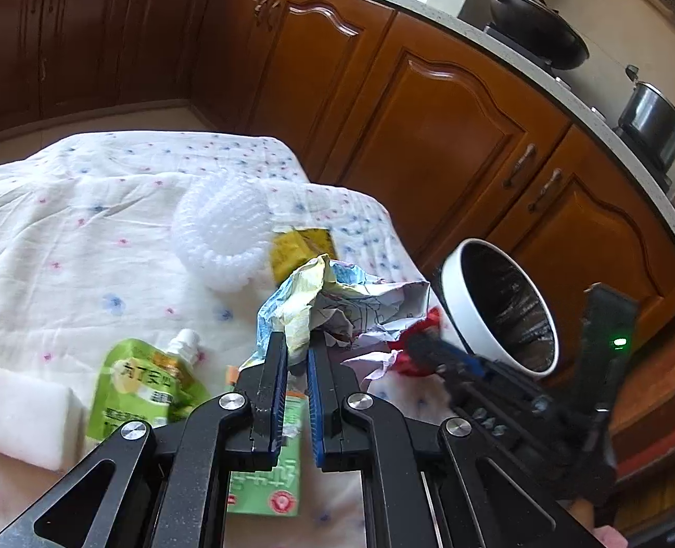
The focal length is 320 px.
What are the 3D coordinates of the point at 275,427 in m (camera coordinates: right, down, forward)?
(-0.014, 0.037, 0.071)

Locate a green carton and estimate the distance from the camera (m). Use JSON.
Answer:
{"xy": [267, 479], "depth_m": 0.136}

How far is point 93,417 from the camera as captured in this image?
0.116m

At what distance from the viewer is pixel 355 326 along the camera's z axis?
0.404 feet

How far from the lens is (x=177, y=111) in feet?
3.951

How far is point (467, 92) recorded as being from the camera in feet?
1.770

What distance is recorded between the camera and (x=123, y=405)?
13.1 cm

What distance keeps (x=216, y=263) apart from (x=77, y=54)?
1.283 meters

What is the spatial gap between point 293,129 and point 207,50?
63.1 centimetres

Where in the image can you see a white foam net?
(223, 239)

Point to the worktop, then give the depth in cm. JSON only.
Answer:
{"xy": [49, 239], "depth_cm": 17.6}

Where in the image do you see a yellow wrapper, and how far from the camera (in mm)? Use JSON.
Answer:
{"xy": [301, 249], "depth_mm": 228}

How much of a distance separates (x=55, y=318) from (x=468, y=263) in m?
0.447

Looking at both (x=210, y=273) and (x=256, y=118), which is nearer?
(x=210, y=273)

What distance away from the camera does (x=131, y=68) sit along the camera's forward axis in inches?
35.81

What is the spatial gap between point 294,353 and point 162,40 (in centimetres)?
142.6

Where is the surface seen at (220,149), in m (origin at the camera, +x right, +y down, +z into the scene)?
(-0.174, -0.189, 0.437)

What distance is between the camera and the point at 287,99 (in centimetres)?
85.7

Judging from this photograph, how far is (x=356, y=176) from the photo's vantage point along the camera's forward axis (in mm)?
806

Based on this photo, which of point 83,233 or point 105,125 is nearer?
point 83,233

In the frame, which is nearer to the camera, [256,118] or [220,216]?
[220,216]

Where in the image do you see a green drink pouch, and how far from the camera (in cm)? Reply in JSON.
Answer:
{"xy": [142, 385], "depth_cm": 14.0}

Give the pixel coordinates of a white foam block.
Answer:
(15, 417)
